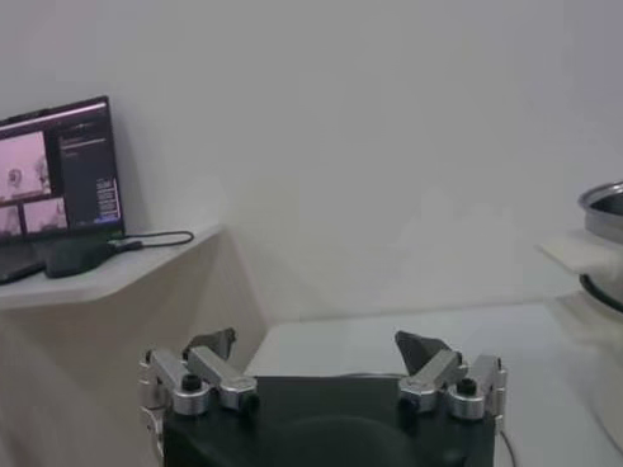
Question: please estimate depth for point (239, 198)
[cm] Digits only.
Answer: 76.4

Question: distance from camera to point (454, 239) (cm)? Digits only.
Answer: 69.9

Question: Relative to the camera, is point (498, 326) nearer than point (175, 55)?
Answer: Yes

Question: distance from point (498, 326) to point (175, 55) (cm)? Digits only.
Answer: 70.5

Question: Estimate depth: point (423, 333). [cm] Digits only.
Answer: 64.7

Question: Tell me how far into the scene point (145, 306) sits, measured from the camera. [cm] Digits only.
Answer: 84.3

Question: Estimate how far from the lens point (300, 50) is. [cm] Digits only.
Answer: 69.7

